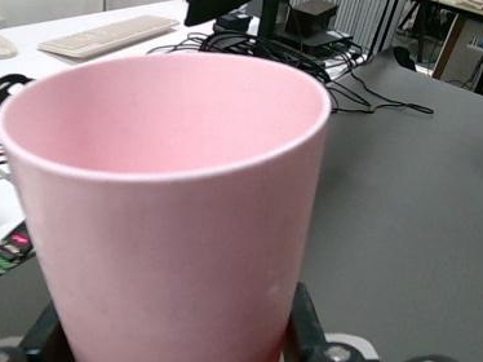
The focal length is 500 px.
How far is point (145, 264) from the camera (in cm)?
8.9
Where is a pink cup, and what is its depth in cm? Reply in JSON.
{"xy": [118, 195], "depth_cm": 8.1}
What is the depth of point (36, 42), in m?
1.192
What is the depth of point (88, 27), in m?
1.344
